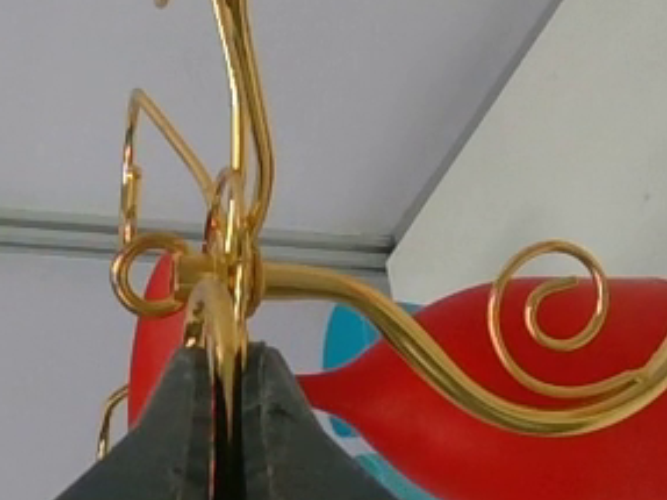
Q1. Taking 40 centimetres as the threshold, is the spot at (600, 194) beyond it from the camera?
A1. Yes.

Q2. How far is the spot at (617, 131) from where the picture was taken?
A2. Roughly 64.8 centimetres.

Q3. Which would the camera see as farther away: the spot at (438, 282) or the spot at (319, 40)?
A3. I'd go with the spot at (438, 282).

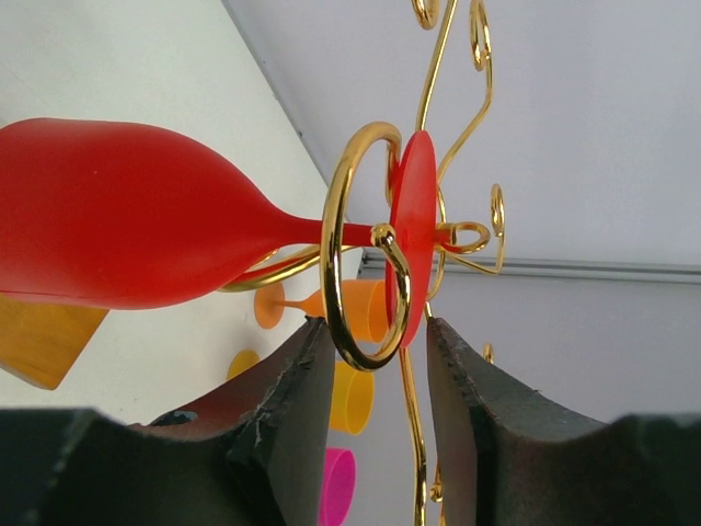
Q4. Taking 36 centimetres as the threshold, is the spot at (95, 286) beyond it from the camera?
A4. No.

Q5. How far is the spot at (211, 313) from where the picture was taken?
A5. Roughly 57.2 centimetres.

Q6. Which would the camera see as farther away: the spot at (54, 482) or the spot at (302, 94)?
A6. I'd go with the spot at (302, 94).

